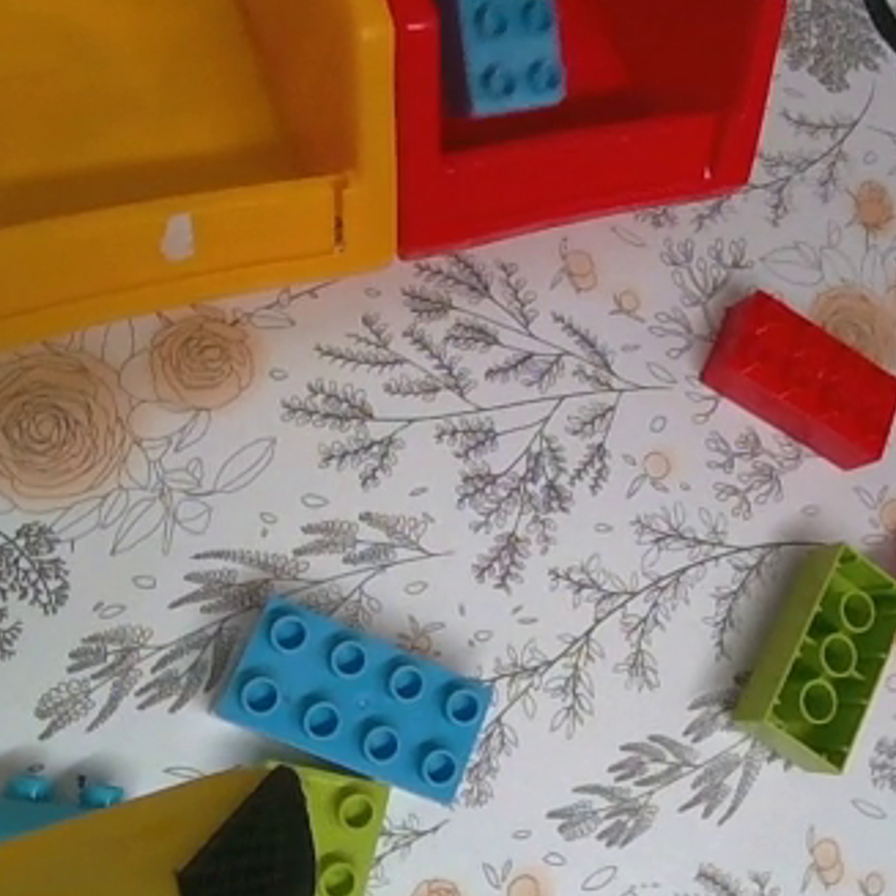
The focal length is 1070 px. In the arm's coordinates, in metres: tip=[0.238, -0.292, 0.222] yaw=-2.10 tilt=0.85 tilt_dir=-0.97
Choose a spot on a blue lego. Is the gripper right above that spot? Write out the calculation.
Blue lego: at (352, 697)
Going straight down, the gripper lands at: (273, 775)
Error right in the image ≈ 0.015 m
Error up in the image ≈ 0.019 m
Image right, in the arm's axes = (cos(yaw), sin(yaw)) = (cos(-2.10), sin(-2.10)) = (-0.505, -0.863)
Image up, in the arm's axes = (-sin(yaw), cos(yaw)) = (0.863, -0.505)
Move = error right × image right + error up × image up = 0.015 × (-0.505, -0.863) + 0.019 × (0.863, -0.505) = (0.009, -0.023) m
New position = tip + move = (0.238, -0.292) + (0.009, -0.023) = (0.247, -0.315) m
Length of the move = √(0.009² + (-0.023)²) = 0.025 m
Lined up (within 0.02 m)? 0.025 ≥ 0.02, so no
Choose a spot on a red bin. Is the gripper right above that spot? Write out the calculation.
Red bin: at (595, 149)
Going straight down, the gripper lands at: (273, 775)
Error right in the image ≈ 0.069 m
Error up in the image ≈ 0.170 m
Image right, in the arm's axes = (cos(yaw), sin(yaw)) = (cos(-2.10), sin(-2.10)) = (-0.505, -0.863)
Image up, in the arm's axes = (-sin(yaw), cos(yaw)) = (0.863, -0.505)
Move = error right × image right + error up × image up = 0.069 × (-0.505, -0.863) + 0.170 × (0.863, -0.505) = (0.112, -0.145) m
New position = tip + move = (0.238, -0.292) + (0.112, -0.145) = (0.350, -0.437) m
Length of the move = √(0.112² + (-0.145)²) = 0.183 m
Lined up (within 0.02 m)? 0.183 ≥ 0.02, so no
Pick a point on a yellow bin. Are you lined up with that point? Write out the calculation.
Yellow bin: at (132, 234)
Going straight down, the gripper lands at: (273, 775)
Error right in the image ≈ -0.048 m
Error up in the image ≈ 0.121 m
Image right, in the arm's axes = (cos(yaw), sin(yaw)) = (cos(-2.10), sin(-2.10)) = (-0.505, -0.863)
Image up, in the arm's axes = (-sin(yaw), cos(yaw)) = (0.863, -0.505)
Move = error right × image right + error up × image up = -0.048 × (-0.505, -0.863) + 0.121 × (0.863, -0.505) = (0.129, -0.020) m
New position = tip + move = (0.238, -0.292) + (0.129, -0.020) = (0.367, -0.312) m
Length of the move = √(0.129² + (-0.020)²) = 0.131 m
Lined up (within 0.02 m)? 0.131 ≥ 0.02, so no
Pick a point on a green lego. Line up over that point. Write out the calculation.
Green lego: at (826, 650)
Going straight down, the gripper lands at: (273, 775)
Error right in the image ≈ 0.165 m
Error up in the image ≈ 0.035 m
Image right, in the arm's axes = (cos(yaw), sin(yaw)) = (cos(-2.10), sin(-2.10)) = (-0.505, -0.863)
Image up, in the arm's axes = (-sin(yaw), cos(yaw)) = (0.863, -0.505)
Move = error right × image right + error up × image up = 0.165 × (-0.505, -0.863) + 0.035 × (0.863, -0.505) = (-0.053, -0.160) m
New position = tip + move = (0.238, -0.292) + (-0.053, -0.160) = (0.185, -0.452) m
Length of the move = √((-0.053)² + (-0.160)²) = 0.169 m
Lined up to begin with (within 0.02 m)? 0.169 ≥ 0.02, so no
